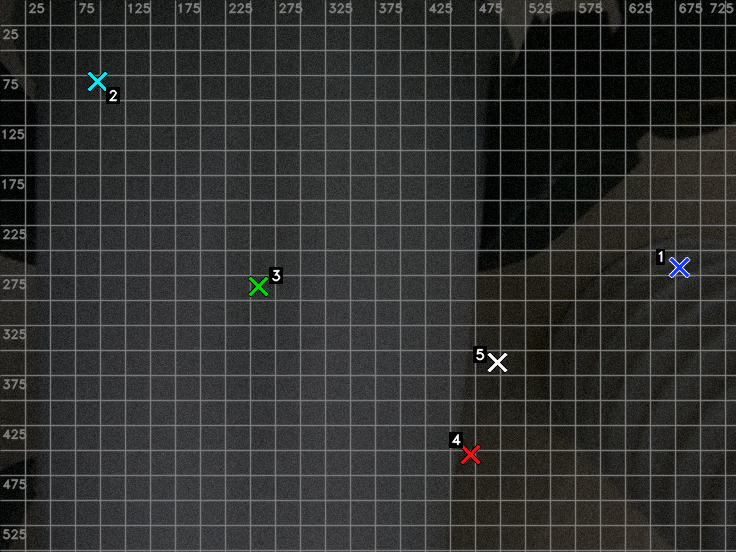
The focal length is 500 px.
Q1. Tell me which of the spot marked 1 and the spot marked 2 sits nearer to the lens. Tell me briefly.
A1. I'd say the spot marked 2.

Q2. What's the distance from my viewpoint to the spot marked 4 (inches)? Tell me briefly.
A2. Roughly 7.6in from the viewpoint.

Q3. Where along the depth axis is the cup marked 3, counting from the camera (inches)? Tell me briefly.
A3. Roughly 2.3in from the viewpoint.

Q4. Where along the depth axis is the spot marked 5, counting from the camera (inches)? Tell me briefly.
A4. About 7.2in from the camera.

